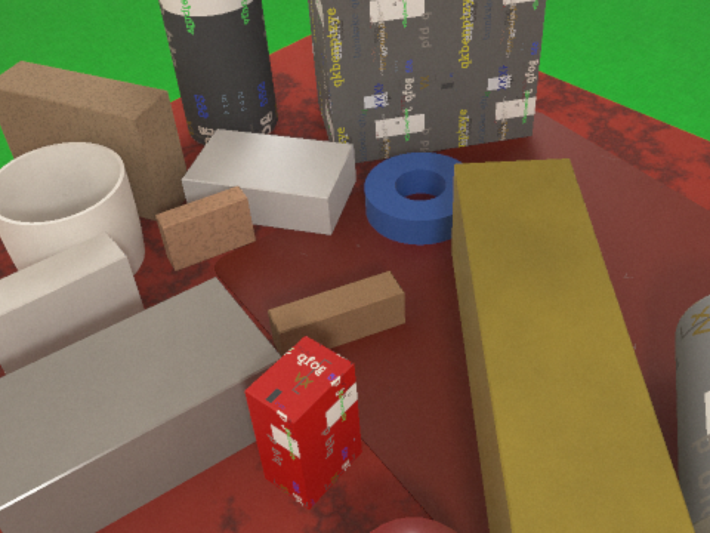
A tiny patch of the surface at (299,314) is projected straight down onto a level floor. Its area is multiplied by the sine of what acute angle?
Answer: 90 degrees.
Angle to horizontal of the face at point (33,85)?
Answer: 0 degrees.
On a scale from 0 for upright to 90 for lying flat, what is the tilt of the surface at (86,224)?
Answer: 0 degrees.
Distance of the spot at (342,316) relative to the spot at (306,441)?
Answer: 9.8 cm.
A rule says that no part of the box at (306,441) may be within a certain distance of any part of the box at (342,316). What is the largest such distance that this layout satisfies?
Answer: 4.3 cm.
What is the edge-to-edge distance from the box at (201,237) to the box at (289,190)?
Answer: 0.3 cm.
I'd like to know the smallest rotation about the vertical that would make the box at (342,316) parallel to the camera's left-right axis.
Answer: 22 degrees.
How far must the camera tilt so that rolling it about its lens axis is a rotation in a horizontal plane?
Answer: 47 degrees.
